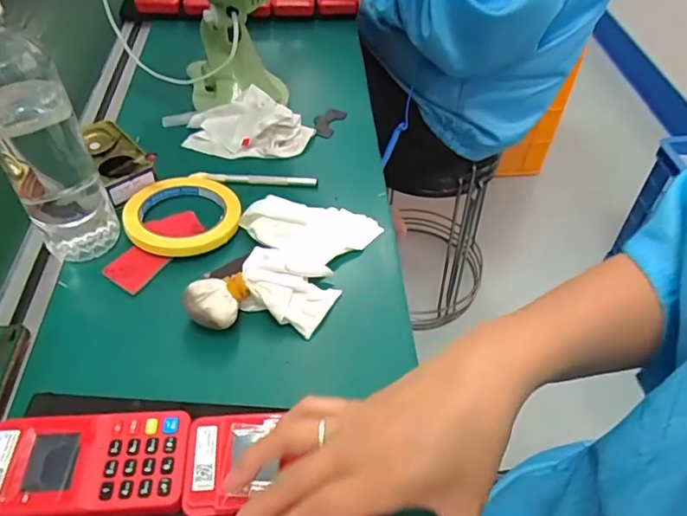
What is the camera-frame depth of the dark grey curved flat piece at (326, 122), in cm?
59.9
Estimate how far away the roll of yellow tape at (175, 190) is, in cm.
48.5
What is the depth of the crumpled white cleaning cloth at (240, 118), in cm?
57.5
